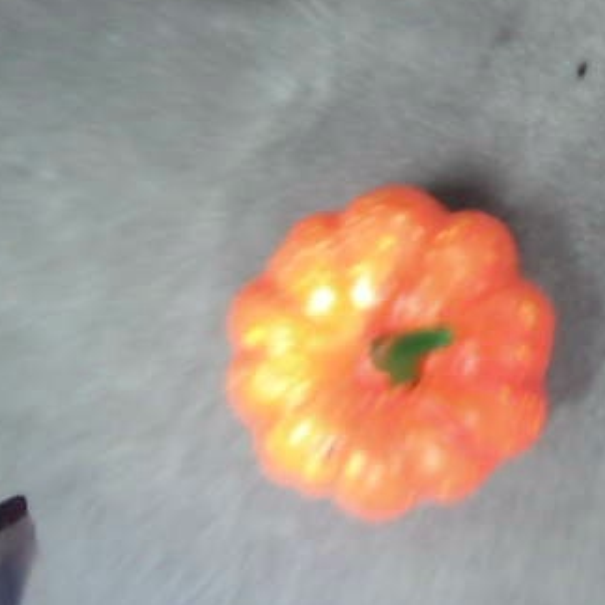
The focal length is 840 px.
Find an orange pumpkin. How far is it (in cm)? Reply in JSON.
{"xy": [393, 333], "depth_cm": 19.8}
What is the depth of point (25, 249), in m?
0.277
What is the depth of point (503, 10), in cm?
24.8
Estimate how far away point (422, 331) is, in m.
0.195
